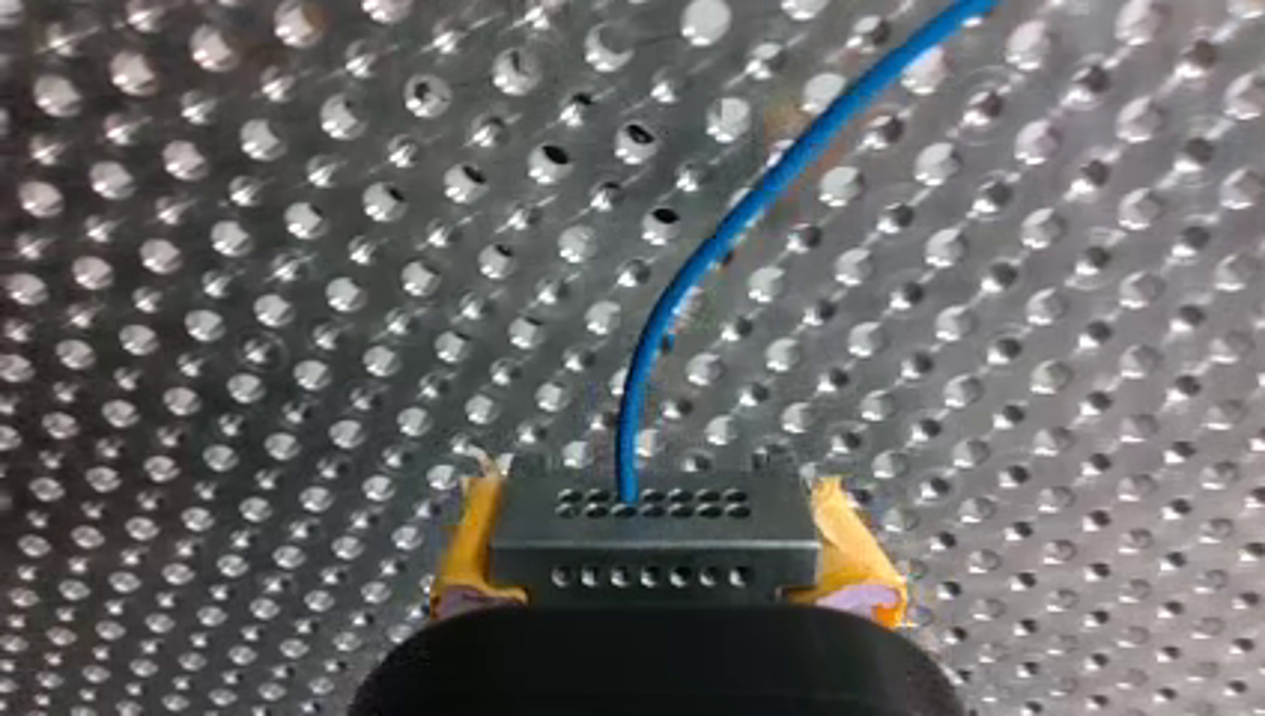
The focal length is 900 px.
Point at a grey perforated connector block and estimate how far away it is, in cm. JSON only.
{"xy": [708, 544], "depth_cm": 10.7}
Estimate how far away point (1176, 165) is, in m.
0.187
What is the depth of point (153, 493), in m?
0.269
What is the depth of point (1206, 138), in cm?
18.3
